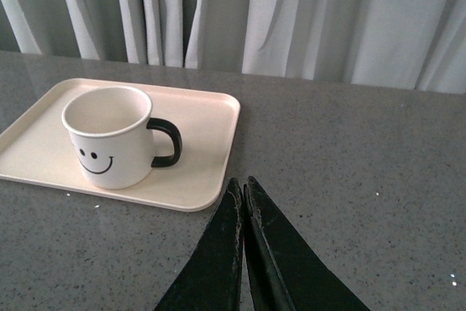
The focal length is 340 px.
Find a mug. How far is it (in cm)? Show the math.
Pixel: (109, 123)
Opposite edges: (105, 87), (141, 179)
Apparent size = sqrt((141 - 105)^2 + (179 - 87)^2) = 99 px
Actual size ≈ 11.6 cm
Distance = focal length * actual size / apparent size = 340 * 11.6 / 99 = 39.8 cm
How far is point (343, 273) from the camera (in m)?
0.306
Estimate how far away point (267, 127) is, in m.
0.486
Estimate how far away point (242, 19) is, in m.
0.574
